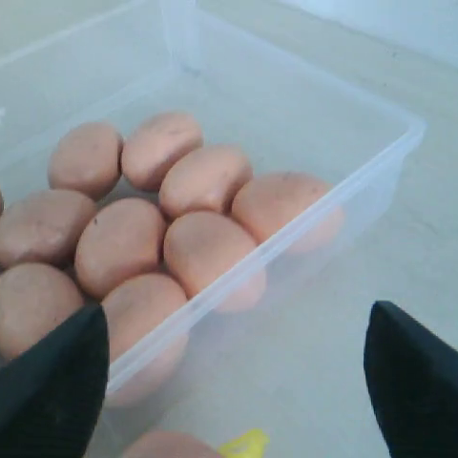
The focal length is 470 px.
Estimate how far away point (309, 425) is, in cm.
20.5
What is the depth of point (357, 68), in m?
0.391
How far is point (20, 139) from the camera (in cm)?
34.9
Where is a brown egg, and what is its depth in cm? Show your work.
Location: (170, 134)
Endpoints: (127, 178), (191, 115)
Apparent span = sqrt((191 - 127)^2 + (178 - 115)^2) = 90 px
Actual span ≈ 5.7 cm
Depth = focal length * actual span / apparent span = 470 * 5.7 / 90 = 29.8 cm
